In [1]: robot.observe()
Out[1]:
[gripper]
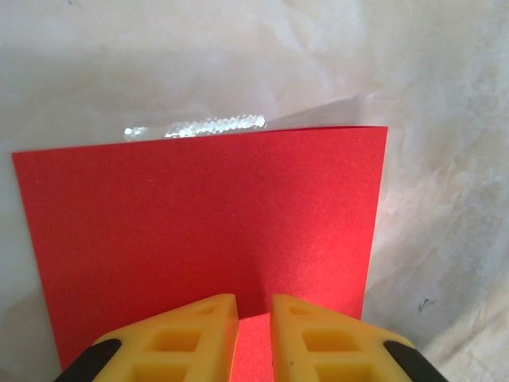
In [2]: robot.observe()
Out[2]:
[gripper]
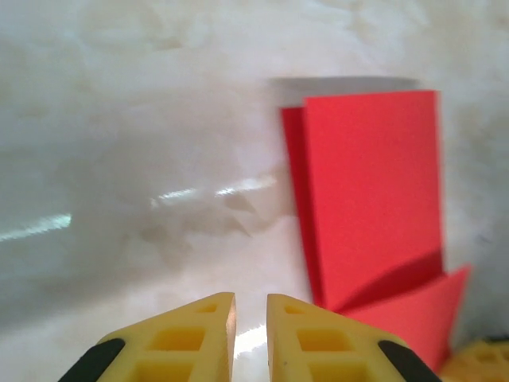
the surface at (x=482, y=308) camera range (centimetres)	21
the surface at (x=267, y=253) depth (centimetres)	14
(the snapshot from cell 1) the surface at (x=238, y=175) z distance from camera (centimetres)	8
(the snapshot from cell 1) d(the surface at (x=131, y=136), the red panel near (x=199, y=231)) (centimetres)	3
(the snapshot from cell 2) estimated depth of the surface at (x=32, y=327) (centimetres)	11
